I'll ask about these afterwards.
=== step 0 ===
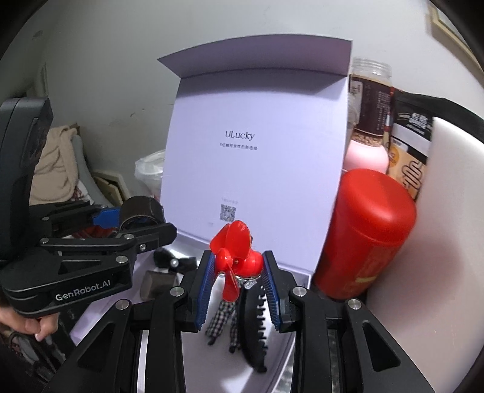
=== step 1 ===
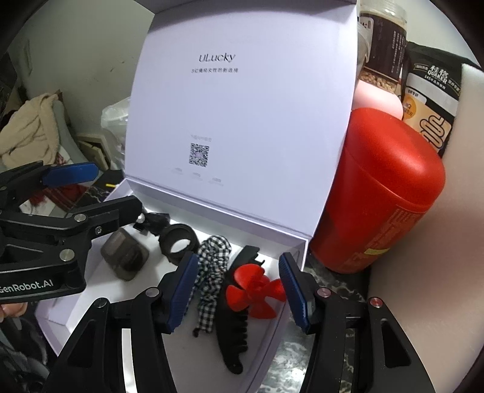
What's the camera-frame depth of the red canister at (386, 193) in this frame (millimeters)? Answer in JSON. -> {"estimate_mm": 90}
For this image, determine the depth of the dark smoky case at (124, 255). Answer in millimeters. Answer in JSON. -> {"estimate_mm": 161}
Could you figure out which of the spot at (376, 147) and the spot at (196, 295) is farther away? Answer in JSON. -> {"estimate": "spot at (196, 295)"}
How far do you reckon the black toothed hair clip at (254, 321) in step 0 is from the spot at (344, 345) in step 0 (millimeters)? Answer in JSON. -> {"estimate_mm": 139}
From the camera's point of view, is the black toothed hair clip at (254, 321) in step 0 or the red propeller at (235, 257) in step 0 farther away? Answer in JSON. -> {"estimate": "black toothed hair clip"}
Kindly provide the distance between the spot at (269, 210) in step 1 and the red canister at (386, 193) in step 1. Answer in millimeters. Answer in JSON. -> {"estimate_mm": 93}
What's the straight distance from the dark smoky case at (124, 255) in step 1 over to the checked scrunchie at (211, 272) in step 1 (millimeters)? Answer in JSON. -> {"estimate_mm": 93}
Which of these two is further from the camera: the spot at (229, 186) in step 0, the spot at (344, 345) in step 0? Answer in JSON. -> {"estimate": "spot at (229, 186) in step 0"}
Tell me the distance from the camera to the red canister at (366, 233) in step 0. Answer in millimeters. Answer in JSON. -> {"estimate_mm": 135}
